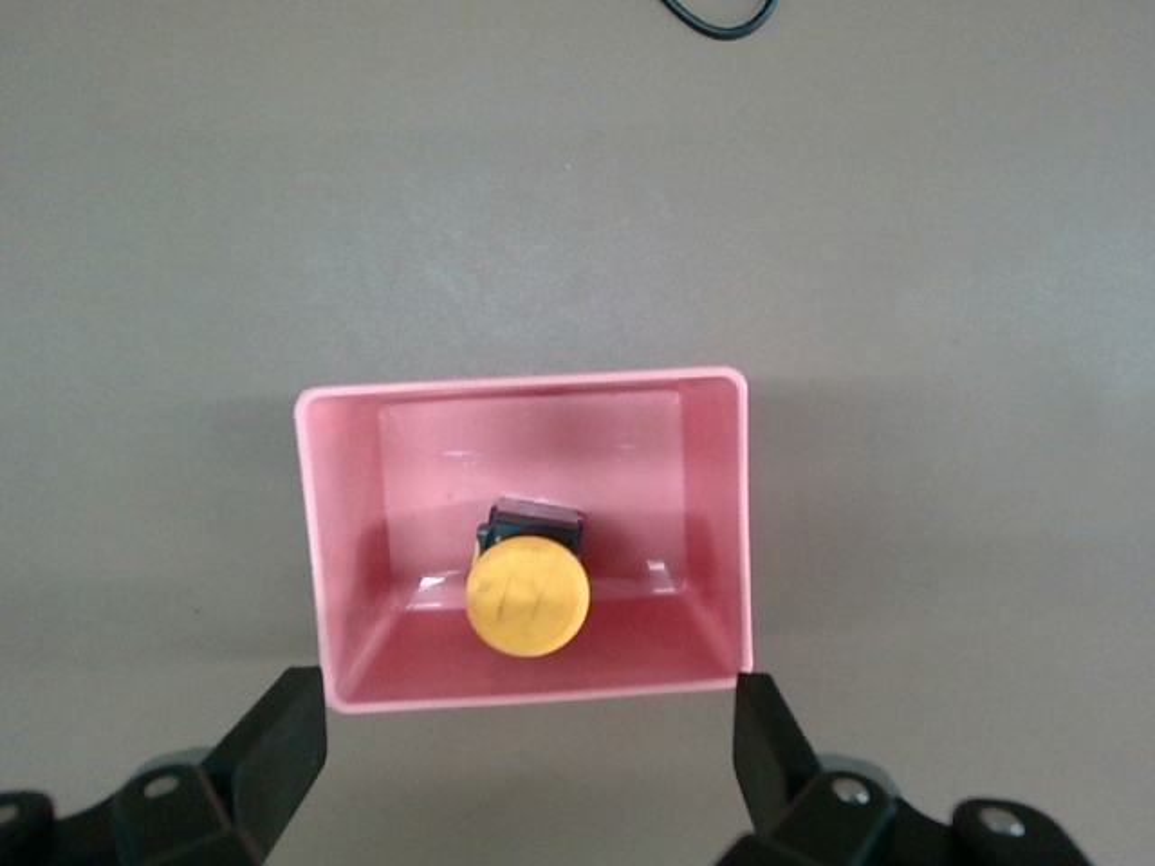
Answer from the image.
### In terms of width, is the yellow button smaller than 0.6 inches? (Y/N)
N.

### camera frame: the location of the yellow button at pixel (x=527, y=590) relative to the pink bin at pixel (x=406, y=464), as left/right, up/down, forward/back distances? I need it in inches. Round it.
2 inches to the right, then 1 inch down, then 3 inches back.

